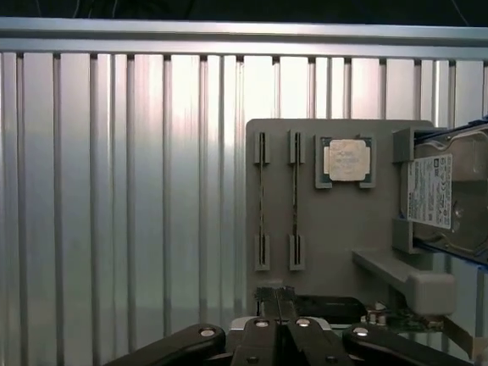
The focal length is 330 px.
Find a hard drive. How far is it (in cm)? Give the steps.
Location: (464, 180)
Endpoints: (464, 127), (464, 257)
Apparent size = 257 - 127 = 130 px
True size ≈ 10.2 cm
Depth = focal length · true size / apparent size = 330 · 10.2 / 130 = 25.9 cm
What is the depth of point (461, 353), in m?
0.38
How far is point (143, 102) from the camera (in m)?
0.37
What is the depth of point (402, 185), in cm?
35.7
